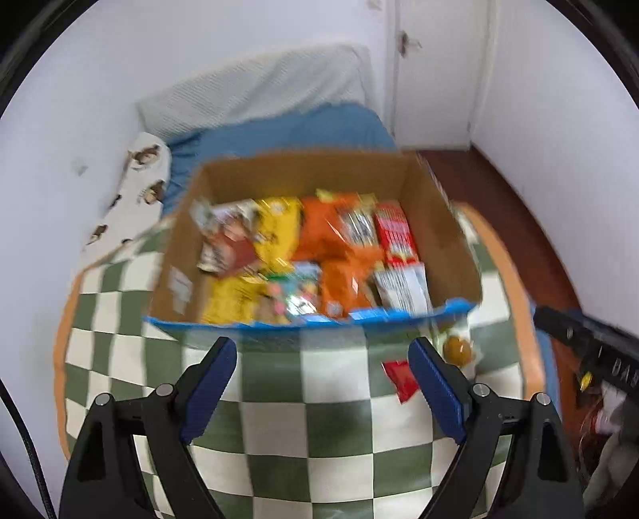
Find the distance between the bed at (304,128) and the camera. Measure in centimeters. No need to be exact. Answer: 118 cm
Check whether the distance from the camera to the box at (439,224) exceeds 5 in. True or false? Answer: true
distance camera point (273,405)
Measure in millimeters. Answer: 256 mm
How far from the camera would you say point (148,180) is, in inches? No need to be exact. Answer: 38 in
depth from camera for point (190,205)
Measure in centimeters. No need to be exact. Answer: 29 cm
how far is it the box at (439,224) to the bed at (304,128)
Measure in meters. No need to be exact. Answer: 1.17 m
